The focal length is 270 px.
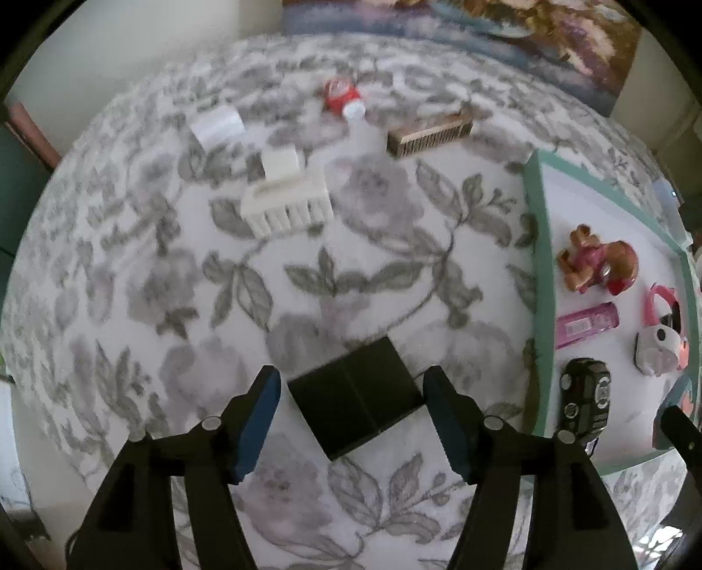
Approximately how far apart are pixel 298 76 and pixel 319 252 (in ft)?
0.79

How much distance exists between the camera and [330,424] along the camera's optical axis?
0.12 meters

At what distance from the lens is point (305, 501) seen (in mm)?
121

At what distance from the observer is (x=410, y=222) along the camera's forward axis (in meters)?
0.17

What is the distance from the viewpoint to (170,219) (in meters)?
0.18

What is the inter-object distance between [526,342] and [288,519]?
0.591 feet

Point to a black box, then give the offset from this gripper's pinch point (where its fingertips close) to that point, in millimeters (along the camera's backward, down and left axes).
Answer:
(358, 396), offset (11, 9, -4)

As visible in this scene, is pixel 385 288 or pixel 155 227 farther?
pixel 155 227

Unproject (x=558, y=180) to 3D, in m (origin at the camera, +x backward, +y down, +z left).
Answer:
(-0.166, -0.106, -0.183)

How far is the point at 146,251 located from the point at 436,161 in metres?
0.24

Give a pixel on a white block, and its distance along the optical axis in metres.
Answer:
(280,160), 0.153 metres

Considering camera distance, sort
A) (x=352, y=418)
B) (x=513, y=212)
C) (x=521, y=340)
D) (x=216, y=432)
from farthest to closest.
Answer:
(x=513, y=212), (x=521, y=340), (x=352, y=418), (x=216, y=432)

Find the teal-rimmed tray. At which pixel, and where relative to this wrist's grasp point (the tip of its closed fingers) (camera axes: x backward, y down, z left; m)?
[537, 263], offset (-0.017, -0.060, -0.125)

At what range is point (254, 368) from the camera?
144 millimetres

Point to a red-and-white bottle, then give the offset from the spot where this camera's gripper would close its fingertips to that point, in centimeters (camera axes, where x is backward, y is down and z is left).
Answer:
(347, 101), offset (-4.8, -20.0, 0.2)

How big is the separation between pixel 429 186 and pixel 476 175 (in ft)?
0.15

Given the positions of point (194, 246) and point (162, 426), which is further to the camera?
point (194, 246)

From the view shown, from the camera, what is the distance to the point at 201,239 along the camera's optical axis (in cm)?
16.9

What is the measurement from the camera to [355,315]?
150mm

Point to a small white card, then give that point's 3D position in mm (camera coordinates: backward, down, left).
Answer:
(217, 124), at (-175, -152, 114)

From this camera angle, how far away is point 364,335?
147 mm

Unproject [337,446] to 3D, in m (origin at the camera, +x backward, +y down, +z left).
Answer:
(-0.110, 0.066, 0.006)

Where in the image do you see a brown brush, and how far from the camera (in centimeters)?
(431,133), 16.6 centimeters
